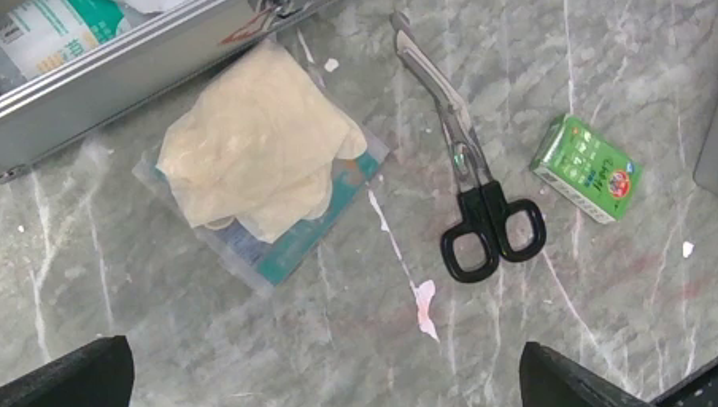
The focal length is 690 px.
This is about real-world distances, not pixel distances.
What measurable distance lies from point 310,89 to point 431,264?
0.109 meters

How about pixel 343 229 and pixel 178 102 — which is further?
pixel 343 229

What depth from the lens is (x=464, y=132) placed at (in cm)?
37.0

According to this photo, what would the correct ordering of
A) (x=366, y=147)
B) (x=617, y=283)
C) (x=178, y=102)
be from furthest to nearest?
(x=617, y=283) → (x=366, y=147) → (x=178, y=102)

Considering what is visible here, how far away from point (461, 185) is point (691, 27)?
0.182 m

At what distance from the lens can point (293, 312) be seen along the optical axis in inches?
13.30

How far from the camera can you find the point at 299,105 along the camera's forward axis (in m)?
0.331

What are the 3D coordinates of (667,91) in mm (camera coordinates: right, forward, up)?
(184, 416, 66)

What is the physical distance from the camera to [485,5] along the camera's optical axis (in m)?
0.379

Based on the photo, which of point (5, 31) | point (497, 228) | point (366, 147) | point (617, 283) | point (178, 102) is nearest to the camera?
point (5, 31)

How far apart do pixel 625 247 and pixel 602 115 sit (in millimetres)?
78

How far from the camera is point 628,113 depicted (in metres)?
0.407

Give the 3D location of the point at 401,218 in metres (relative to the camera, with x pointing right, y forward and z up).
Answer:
(0.022, 0.358, -0.008)

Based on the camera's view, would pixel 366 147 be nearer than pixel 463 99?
Yes

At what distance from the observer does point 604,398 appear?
10.4 centimetres

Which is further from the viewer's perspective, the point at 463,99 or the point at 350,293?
the point at 463,99

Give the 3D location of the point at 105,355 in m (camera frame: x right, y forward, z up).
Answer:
(-0.050, 0.132, -0.030)

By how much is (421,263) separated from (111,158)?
0.530 ft

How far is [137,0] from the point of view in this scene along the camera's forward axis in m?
0.264

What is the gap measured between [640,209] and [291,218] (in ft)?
0.698

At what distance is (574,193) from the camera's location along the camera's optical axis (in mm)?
377

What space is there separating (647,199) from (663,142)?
0.117ft

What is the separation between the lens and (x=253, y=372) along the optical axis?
0.330 metres
